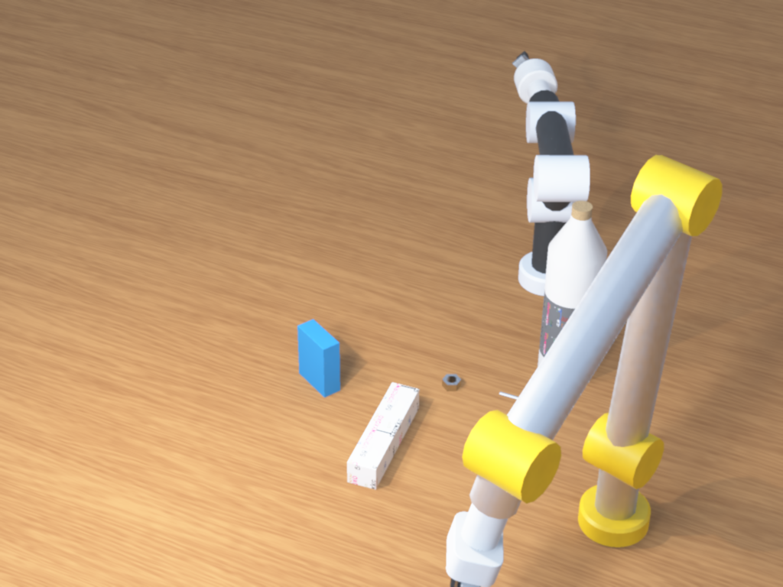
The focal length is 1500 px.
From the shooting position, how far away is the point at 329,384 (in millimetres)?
2320

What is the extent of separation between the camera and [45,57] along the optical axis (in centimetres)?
320.1

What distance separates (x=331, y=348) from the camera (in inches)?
89.78

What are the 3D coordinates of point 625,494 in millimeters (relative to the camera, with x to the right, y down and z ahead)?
(319, 274, 2046)

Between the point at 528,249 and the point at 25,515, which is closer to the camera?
the point at 25,515

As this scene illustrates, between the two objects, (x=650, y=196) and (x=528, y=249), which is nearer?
(x=650, y=196)

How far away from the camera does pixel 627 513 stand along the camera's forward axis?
2072mm

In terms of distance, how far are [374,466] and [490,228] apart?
27.33 inches

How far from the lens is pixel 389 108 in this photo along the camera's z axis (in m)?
3.045

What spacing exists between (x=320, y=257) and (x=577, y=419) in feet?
1.929

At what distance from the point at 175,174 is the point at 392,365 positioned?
694 mm

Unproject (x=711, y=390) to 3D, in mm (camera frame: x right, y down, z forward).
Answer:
(502, 152, 2353)

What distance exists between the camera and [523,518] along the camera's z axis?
2.126 m

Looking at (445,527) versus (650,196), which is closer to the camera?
(650,196)

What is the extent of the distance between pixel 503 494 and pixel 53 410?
35.36 inches

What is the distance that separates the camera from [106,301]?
2520mm

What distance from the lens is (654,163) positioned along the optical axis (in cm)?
181.5
